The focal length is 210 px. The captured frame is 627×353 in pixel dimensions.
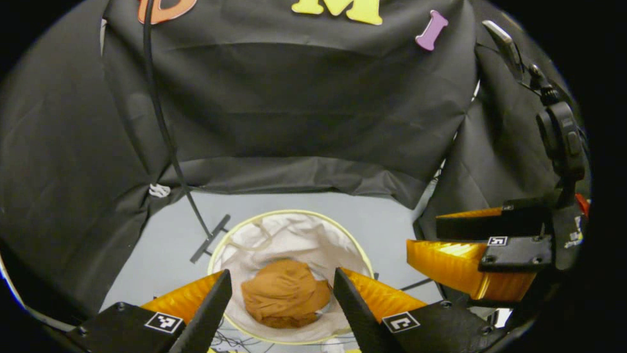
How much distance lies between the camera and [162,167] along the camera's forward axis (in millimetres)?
847

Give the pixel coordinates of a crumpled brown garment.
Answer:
[285,300]

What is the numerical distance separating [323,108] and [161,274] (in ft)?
3.764

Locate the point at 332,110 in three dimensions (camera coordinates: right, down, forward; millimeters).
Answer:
(77, -282, 753)

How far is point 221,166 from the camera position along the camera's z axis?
37.98 inches

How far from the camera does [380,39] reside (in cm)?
53.0

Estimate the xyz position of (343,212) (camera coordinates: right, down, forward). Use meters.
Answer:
(0.168, 0.220, 1.125)

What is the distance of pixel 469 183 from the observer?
72.6 centimetres

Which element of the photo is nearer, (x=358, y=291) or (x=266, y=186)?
(x=358, y=291)

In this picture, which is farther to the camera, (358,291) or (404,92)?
(404,92)

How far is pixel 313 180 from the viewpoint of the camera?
106.2 cm

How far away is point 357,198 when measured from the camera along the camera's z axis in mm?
1199

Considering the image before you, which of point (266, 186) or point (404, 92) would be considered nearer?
point (404, 92)

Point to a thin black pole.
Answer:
(158, 111)

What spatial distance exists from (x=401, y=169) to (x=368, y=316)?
99.3 centimetres

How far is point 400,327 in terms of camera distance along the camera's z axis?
6.0 centimetres

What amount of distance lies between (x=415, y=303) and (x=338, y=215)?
1034 mm

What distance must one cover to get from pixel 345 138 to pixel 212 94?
1.866 ft

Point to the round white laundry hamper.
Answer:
(235, 242)

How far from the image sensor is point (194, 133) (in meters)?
0.768
